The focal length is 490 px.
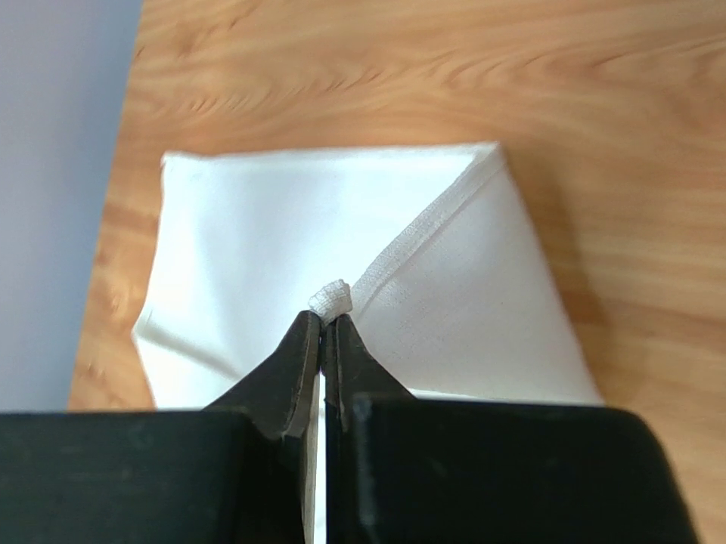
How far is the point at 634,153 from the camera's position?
0.22 meters

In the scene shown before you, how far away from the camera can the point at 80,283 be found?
1.836 feet

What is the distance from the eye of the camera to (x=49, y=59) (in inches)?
19.19

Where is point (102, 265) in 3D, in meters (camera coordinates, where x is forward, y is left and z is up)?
(0.498, 0.279, 0.007)

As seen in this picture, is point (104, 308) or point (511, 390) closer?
point (511, 390)

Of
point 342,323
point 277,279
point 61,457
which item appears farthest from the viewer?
point 277,279

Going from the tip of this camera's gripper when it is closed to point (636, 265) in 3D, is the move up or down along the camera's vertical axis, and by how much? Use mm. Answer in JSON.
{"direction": "up", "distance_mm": 19}

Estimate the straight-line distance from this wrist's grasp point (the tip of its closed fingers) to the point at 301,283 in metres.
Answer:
0.18

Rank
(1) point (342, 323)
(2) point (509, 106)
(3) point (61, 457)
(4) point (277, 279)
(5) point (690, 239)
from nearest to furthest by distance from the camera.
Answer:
1. (3) point (61, 457)
2. (1) point (342, 323)
3. (5) point (690, 239)
4. (2) point (509, 106)
5. (4) point (277, 279)

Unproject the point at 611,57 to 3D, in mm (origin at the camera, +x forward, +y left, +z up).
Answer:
(229, -112, 97)

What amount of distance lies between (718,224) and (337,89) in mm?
225

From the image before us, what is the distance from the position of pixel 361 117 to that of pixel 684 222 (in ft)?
0.61

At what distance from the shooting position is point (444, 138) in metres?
0.28

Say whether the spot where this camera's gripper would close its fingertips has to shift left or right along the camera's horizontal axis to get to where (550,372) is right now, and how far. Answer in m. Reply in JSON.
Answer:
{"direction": "right", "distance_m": 0.094}

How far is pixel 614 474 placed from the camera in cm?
3.3

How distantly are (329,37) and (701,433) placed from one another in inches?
12.01

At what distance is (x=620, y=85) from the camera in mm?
226

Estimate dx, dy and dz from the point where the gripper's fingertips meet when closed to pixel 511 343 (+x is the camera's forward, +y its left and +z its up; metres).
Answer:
(0.066, -0.077, -0.014)

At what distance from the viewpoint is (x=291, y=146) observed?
1.135 feet

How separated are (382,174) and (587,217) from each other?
117 millimetres

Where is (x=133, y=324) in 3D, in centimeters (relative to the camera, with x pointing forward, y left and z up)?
(44.9, 22.0, -5.0)

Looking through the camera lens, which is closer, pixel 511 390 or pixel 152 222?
pixel 511 390

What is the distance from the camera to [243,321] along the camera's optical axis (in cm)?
35.7

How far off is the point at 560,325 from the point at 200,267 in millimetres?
280

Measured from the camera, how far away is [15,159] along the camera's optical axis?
48.3 cm

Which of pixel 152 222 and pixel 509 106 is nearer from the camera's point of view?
pixel 509 106

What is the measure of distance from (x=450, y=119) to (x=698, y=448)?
18.9 centimetres
